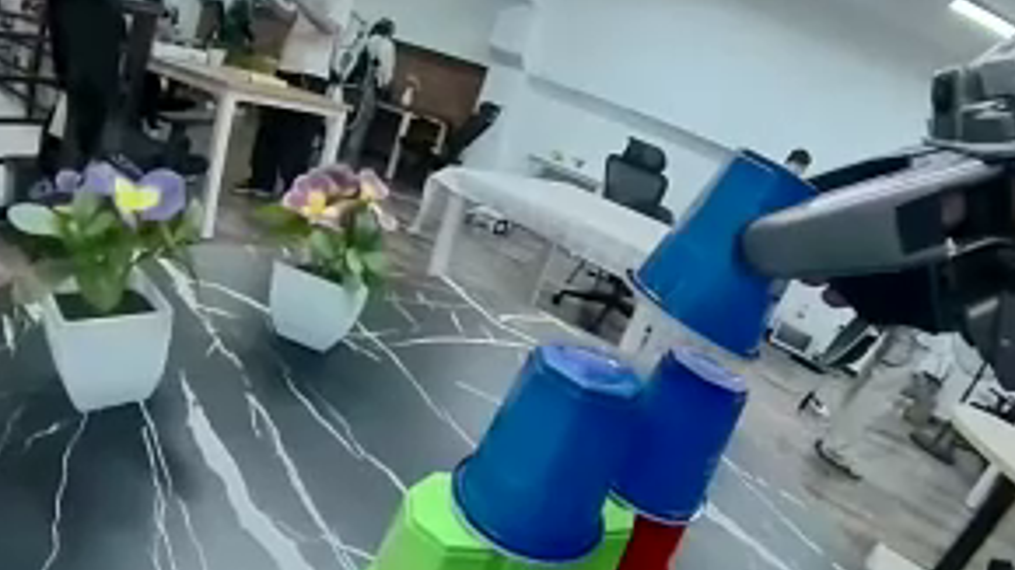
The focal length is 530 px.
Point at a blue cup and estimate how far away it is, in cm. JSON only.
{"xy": [537, 480], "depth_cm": 20.6}
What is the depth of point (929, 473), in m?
3.116
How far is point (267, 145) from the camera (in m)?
2.850
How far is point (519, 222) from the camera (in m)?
1.626
